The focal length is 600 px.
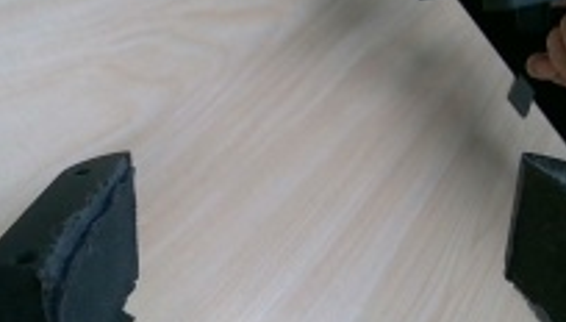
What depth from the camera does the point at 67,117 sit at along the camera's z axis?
0.701 feet

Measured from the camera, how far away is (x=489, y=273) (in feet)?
1.126

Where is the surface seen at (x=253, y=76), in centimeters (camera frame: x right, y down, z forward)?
(-1.4, -4.0, 28.7)

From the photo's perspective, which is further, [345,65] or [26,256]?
[345,65]

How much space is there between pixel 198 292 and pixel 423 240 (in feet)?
0.474

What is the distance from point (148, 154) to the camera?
0.751 ft

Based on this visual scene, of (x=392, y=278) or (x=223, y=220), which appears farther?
(x=392, y=278)

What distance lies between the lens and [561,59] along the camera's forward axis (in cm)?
33.8

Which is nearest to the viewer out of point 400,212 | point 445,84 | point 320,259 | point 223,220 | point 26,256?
point 26,256

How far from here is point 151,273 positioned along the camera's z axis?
20.8 cm

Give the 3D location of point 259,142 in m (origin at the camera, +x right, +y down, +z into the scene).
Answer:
(-0.011, -0.008, 0.270)

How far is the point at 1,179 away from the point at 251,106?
0.119m

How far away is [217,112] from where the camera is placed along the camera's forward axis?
0.859ft

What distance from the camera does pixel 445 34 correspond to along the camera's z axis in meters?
0.442

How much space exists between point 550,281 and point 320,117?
0.222m

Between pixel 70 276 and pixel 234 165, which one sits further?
pixel 234 165

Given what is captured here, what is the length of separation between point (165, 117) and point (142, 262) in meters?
0.062

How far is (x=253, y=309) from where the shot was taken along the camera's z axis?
0.752 ft

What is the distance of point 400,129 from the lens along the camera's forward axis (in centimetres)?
34.9

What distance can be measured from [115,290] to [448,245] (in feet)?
0.878

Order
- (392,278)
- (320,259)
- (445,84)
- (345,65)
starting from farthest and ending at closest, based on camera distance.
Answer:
(445,84), (345,65), (392,278), (320,259)

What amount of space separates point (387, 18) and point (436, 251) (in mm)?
163

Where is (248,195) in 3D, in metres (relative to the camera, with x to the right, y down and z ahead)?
(-0.015, 0.014, 0.252)
